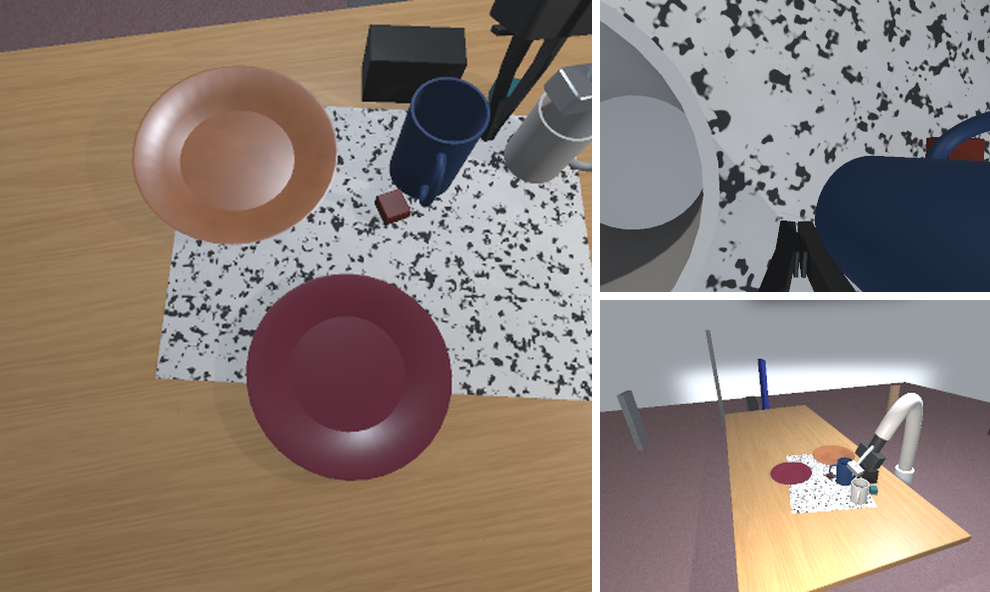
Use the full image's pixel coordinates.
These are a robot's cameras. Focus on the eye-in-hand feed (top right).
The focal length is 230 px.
Please give distance of pixel (840, 27) from the mug at (936, 237).
A) 6.0 cm
B) 13.0 cm
Answer: B)
the mug at (936, 237) further than 10 cm from cam
A) No
B) Yes
Answer: A)
How do pixel (706, 287) and pixel (840, 27) compare, which is closer to the camera?
A) pixel (706, 287)
B) pixel (840, 27)
Answer: A)
what depth is pixel (878, 31) at
A) 16.2 cm
B) 11.0 cm
Answer: A)
camera-to-pixel (949, 51) minus camera-to-pixel (723, 219)?
A) 10.5 cm
B) 1.8 cm
C) 3.2 cm
D) 5.8 cm
Answer: D)
quick q: pixel (646, 101) under 30 cm from the cam?
A) No
B) Yes
Answer: B)
What depth would a depth sensor at the camera report for pixel (627, 288)?
A) 5.7 cm
B) 3.7 cm
Answer: A)
